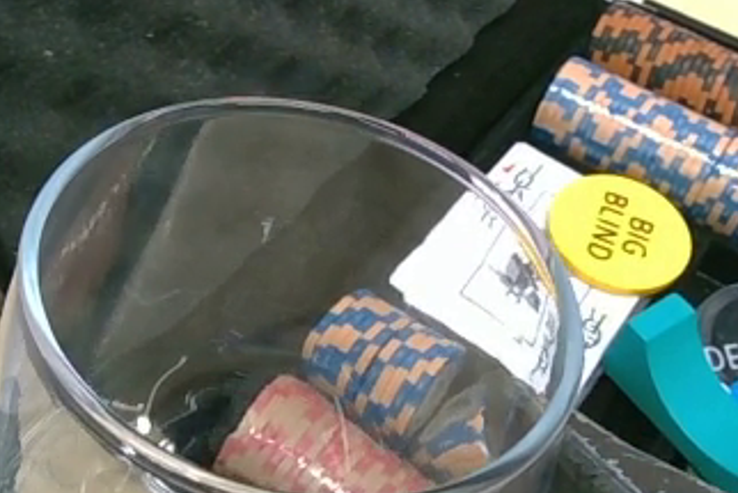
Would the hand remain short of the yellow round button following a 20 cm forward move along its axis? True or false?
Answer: False
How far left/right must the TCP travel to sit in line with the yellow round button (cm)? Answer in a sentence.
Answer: The arm's lateral step to align the jaws with the yellow round button is 12.2 cm to the right.
